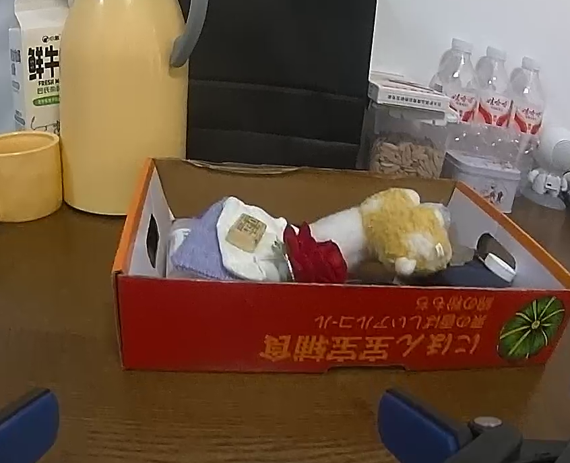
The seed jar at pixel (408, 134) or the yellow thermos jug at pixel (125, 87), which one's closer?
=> The yellow thermos jug is closest.
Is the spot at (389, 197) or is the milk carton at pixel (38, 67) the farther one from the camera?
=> That's the milk carton at pixel (38, 67).
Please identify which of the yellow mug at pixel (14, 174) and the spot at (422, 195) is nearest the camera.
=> Pretty sure it's the yellow mug at pixel (14, 174).
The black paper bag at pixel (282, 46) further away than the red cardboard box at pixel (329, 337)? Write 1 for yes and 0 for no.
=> 1
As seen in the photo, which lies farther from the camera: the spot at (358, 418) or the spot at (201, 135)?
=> The spot at (201, 135) is the more distant one.
